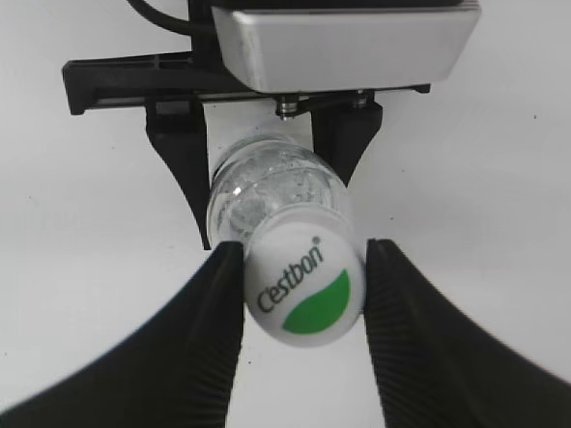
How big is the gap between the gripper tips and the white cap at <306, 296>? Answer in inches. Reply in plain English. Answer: The separation between the fingertips and the white cap at <306, 296> measures 0.3 in.
